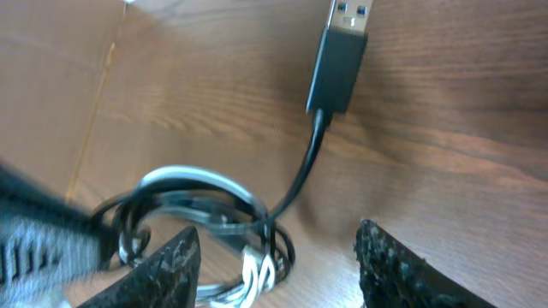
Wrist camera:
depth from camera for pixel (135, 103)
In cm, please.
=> Maybe 62.1 centimeters.
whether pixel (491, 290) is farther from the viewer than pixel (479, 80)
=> no
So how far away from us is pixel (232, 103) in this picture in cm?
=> 39.6 centimeters from the camera.
